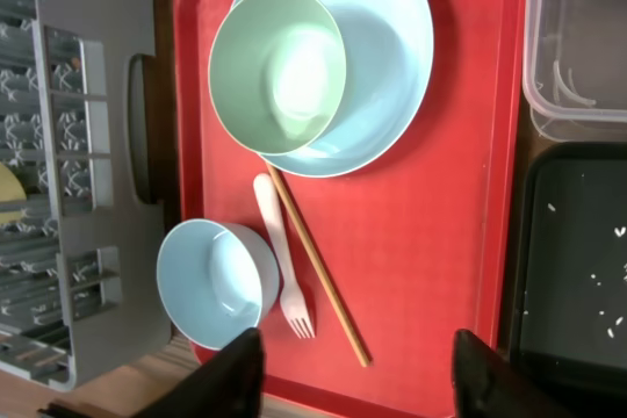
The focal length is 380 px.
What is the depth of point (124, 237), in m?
0.365
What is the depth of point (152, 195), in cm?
40.2
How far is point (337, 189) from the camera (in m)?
0.323
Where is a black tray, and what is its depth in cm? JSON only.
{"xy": [586, 179], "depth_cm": 25.4}
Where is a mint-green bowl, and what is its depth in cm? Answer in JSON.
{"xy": [276, 59], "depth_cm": 32.2}
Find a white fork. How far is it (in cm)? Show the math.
Location: (293, 297)
Opposite edges: (259, 174), (302, 337)
Size in the image = sqrt((302 - 259)^2 + (337 - 174)^2) = 169 px
True size: about 15.6 cm
Depth = focal length * true size / size in the image = 380 * 15.6 / 169 = 35.1 cm
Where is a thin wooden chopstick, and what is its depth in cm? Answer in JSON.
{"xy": [280, 185], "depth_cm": 33.4}
